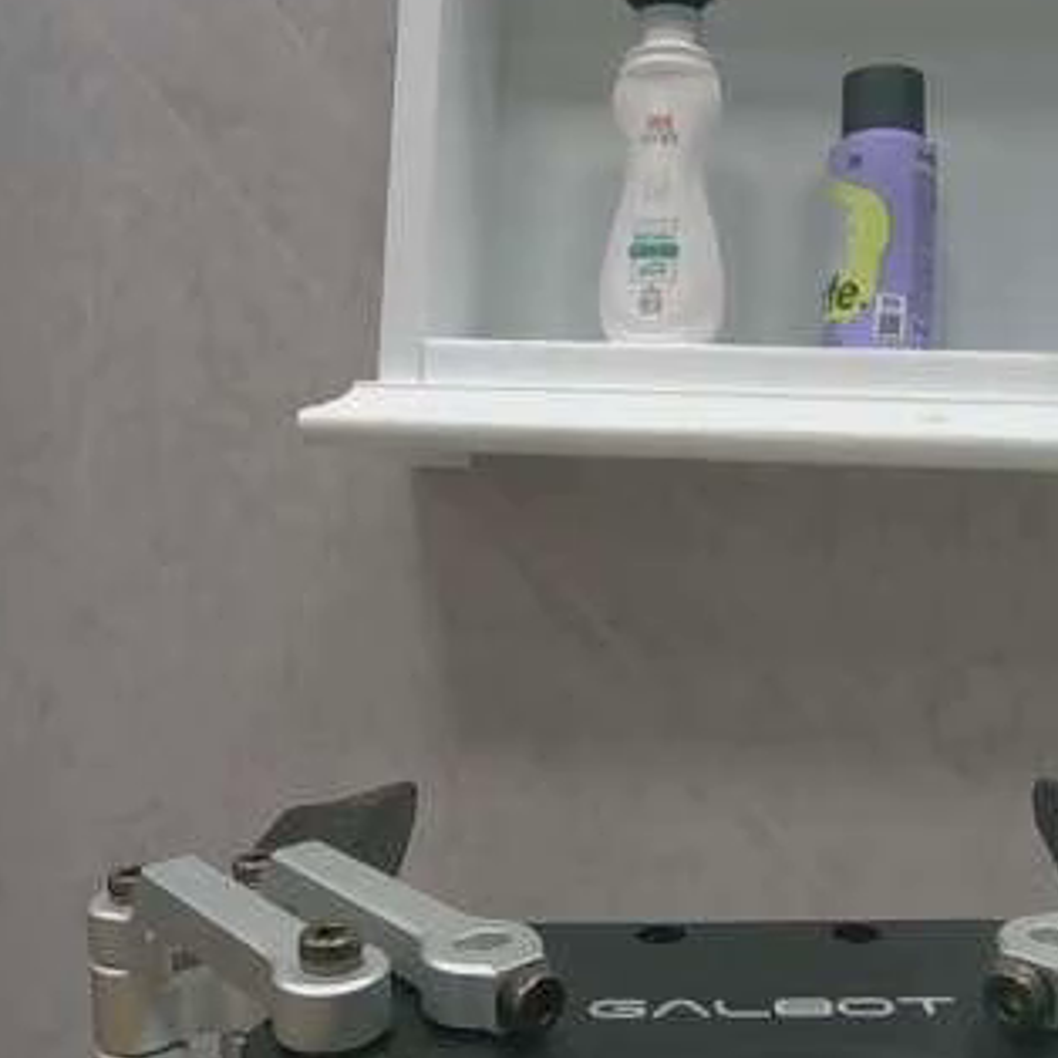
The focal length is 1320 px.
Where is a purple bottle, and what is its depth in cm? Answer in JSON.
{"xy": [881, 298], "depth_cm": 51.5}
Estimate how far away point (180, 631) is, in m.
0.605
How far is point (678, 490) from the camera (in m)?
0.578
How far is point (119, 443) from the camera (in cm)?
61.5
